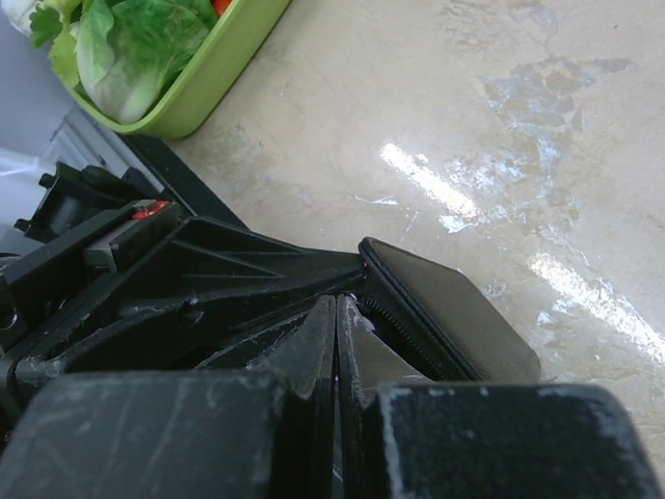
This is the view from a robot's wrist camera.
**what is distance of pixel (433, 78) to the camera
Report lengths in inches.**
16.2 inches

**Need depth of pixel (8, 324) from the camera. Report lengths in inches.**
4.0 inches

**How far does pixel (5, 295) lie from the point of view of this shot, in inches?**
4.0 inches

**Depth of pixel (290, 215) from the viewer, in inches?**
17.7 inches

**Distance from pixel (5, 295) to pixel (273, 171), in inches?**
15.1 inches

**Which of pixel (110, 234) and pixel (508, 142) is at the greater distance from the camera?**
pixel (508, 142)

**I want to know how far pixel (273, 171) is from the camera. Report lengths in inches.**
18.4 inches

